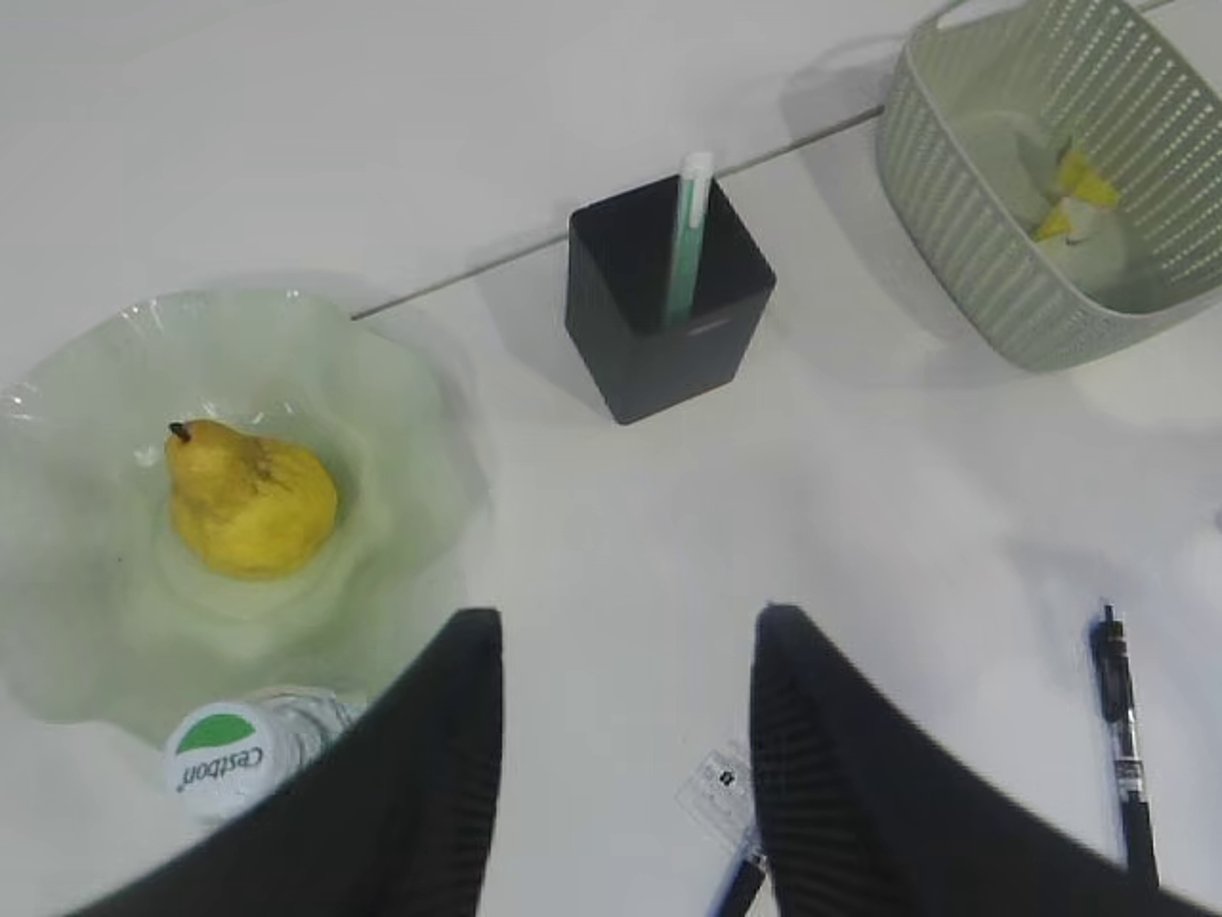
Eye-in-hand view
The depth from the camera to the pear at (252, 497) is 40.9 cm.
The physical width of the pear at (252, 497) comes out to 7.0 cm.
